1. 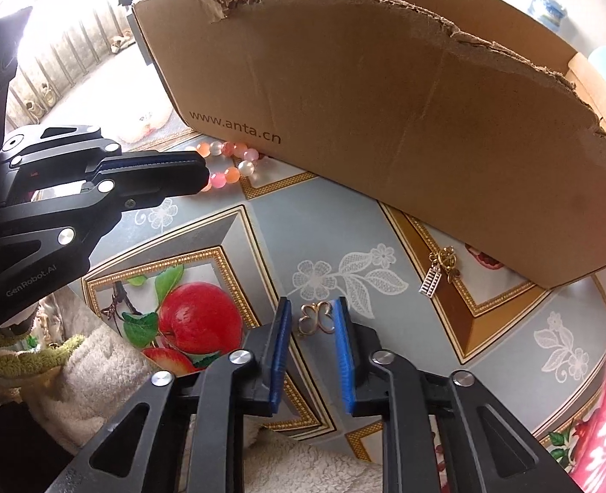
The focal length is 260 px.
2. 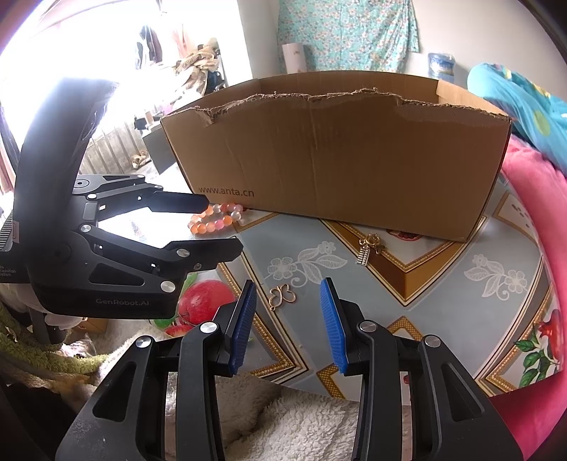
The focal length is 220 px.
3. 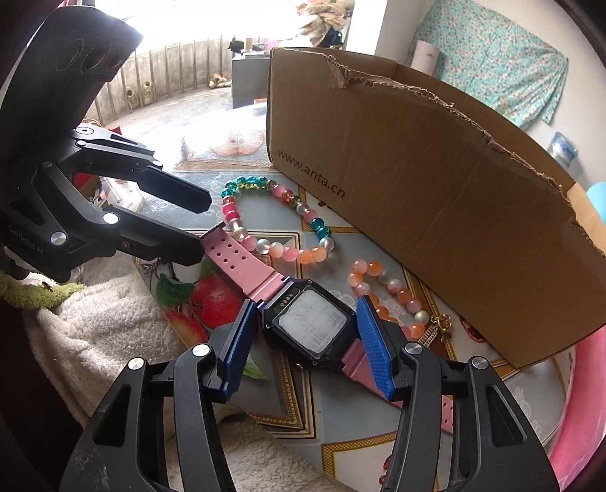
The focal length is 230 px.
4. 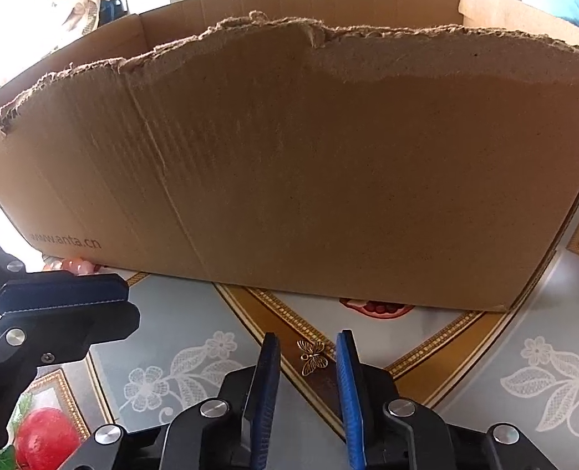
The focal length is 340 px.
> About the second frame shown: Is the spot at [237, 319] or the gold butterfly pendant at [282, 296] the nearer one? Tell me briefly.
The spot at [237, 319], it seems.
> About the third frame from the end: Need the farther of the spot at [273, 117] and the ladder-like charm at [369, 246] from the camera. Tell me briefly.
That's the ladder-like charm at [369, 246].
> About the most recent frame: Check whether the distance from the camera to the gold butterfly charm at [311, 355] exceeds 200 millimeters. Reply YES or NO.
NO.
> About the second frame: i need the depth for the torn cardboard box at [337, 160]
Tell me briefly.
144 millimeters.
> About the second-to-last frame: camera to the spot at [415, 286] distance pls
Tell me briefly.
152 millimeters, roughly.
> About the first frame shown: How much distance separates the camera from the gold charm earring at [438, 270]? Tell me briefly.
Depth: 129 millimeters.
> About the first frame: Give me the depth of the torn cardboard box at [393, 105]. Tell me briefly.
I'd say 84 millimeters.
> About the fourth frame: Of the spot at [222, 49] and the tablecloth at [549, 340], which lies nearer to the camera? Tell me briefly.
The closer one is the spot at [222, 49].
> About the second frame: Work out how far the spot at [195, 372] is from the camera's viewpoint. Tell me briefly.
The depth is 53 millimeters.
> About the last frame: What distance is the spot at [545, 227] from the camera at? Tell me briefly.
That's 87 millimeters.
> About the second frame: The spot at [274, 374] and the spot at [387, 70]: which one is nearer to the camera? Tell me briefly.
The nearer one is the spot at [274, 374].
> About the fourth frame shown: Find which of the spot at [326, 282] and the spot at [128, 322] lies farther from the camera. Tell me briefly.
The spot at [326, 282] is the farther one.
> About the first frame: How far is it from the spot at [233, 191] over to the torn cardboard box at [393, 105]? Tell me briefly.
Looks like 105 millimeters.
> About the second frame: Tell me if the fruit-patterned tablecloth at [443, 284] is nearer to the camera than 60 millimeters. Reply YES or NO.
NO.
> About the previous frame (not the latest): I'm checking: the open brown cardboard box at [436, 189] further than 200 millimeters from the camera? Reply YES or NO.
NO.
